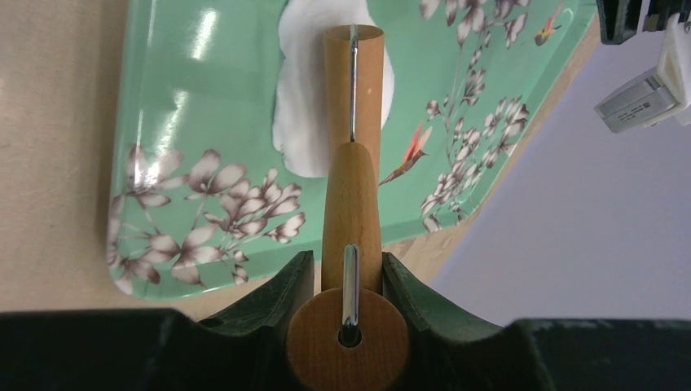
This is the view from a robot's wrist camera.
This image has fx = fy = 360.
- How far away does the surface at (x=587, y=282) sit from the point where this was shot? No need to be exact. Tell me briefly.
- From the lens, the surface at (x=587, y=282) is about 20 in away.
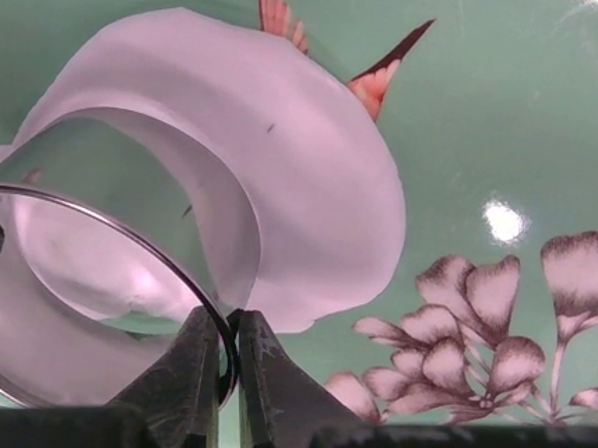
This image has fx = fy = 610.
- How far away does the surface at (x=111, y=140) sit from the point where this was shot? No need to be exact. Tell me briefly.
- From the lens, the surface at (x=111, y=140) is about 6 in away.
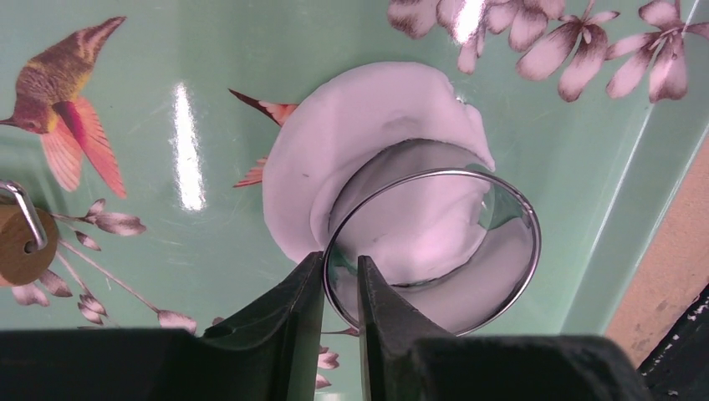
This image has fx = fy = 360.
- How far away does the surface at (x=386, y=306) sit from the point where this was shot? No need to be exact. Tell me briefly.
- From the lens, the surface at (x=386, y=306) is about 4 in away.
